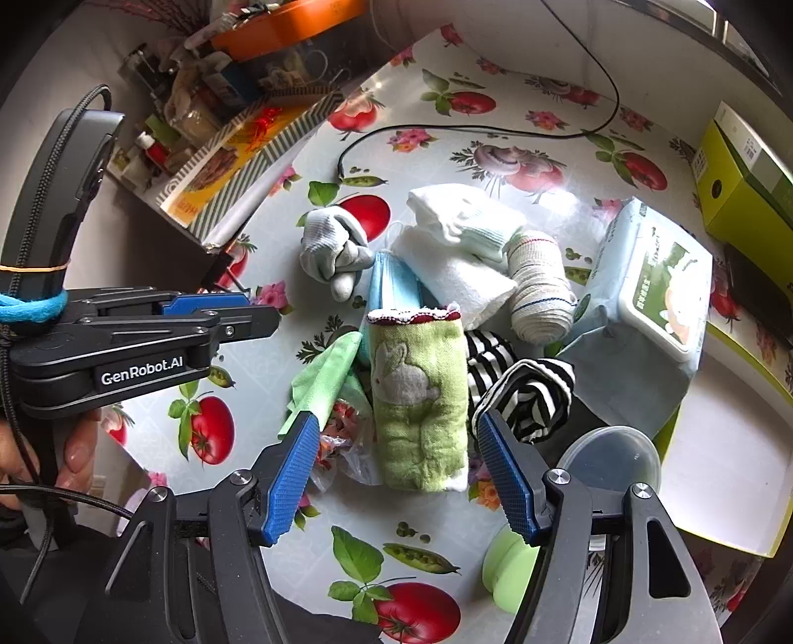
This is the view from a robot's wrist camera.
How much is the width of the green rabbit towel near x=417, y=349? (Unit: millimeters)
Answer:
55 millimeters.
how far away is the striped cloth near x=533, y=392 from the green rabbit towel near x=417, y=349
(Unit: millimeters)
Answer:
72 millimeters.
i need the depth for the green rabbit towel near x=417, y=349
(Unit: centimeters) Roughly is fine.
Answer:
16 centimeters.
